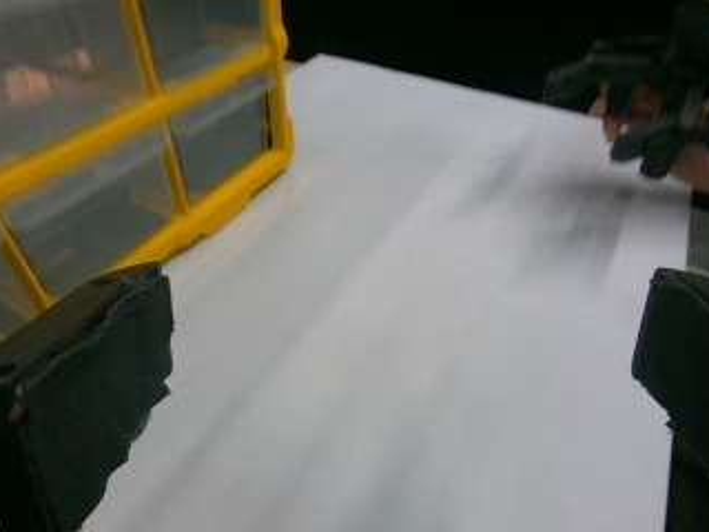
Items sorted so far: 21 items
Q: From the camera, how far is the surface at x=298, y=400?
A: 29.0 cm
Q: How much distance separates the camera from the surface at x=331, y=120?
A: 55.2 cm
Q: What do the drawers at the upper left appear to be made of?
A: Translucent plastic
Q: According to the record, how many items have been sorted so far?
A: 21 items
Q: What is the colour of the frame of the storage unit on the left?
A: The frame of the storage unit is yellow.
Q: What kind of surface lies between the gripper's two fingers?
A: A plain, flat white surface, resembling a tabletop, lies between the fingers.
